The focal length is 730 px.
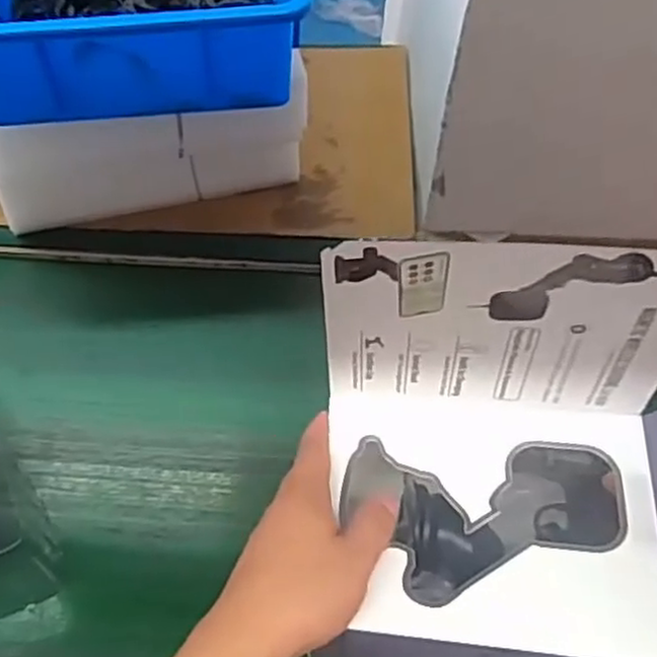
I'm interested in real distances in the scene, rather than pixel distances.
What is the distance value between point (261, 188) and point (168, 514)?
343mm

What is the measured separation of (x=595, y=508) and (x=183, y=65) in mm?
427

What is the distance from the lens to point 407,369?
1.514ft

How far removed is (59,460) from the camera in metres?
0.55

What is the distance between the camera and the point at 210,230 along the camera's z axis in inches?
27.79

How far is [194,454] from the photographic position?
561 millimetres

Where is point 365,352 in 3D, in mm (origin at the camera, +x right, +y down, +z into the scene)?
(21, 15, 451)

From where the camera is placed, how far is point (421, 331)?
1.418ft

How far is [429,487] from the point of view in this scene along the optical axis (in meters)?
0.47

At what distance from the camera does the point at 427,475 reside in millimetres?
462

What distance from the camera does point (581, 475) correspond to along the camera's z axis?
48.2 cm

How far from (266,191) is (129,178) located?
137 mm

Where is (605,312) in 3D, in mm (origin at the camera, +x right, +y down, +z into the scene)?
(145, -8, 404)

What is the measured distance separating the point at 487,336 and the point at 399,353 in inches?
2.08

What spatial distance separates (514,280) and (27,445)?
38.9 centimetres

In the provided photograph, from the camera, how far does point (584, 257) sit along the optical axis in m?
0.37

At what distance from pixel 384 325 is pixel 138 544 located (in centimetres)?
25.1

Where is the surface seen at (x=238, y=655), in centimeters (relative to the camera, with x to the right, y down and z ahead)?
(-4.5, 16.2, 35.3)
